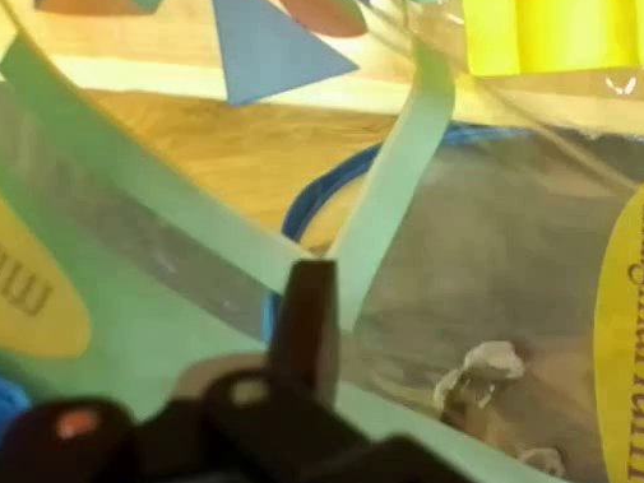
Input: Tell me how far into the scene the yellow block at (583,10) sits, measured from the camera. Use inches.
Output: 11.0in.
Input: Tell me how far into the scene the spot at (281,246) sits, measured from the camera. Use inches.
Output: 9.2in.
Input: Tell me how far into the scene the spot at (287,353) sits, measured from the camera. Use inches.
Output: 5.0in.
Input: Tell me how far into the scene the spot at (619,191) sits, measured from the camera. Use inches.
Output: 14.8in.
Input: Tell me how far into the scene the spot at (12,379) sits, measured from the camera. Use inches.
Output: 7.3in.
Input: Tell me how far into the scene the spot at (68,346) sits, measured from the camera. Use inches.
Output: 7.7in.
